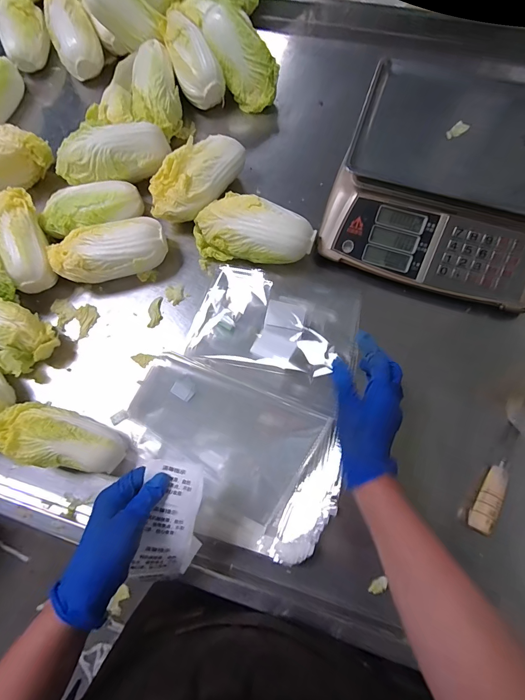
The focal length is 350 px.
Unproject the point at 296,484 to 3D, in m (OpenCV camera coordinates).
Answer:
(0.046, 0.184, 0.487)

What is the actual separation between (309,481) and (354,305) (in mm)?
276

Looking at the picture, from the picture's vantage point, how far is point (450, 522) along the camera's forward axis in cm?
50.0

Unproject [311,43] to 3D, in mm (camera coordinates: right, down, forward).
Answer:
(119, -742, 800)

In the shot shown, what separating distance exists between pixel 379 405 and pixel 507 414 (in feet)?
0.878

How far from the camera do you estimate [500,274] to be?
0.533 meters

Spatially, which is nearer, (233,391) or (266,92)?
(233,391)

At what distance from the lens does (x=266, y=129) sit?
0.722 metres

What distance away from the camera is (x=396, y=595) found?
32.9cm

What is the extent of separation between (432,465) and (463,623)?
249mm

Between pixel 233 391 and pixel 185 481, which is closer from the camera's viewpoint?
pixel 185 481

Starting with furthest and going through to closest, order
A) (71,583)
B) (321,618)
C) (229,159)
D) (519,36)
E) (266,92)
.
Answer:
(519,36) → (266,92) → (229,159) → (321,618) → (71,583)

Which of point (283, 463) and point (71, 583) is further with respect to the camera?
point (283, 463)

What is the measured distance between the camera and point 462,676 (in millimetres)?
280

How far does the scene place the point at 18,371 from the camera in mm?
519

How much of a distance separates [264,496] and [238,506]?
0.042 meters

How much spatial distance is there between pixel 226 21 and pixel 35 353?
2.215 ft

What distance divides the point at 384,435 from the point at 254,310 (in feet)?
0.887

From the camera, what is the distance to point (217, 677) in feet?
1.006

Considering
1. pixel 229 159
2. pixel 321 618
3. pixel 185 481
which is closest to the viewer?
pixel 185 481

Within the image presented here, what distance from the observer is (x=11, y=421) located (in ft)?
1.489

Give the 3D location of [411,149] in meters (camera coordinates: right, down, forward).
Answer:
(0.304, -0.411, 0.694)

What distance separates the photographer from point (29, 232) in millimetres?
536
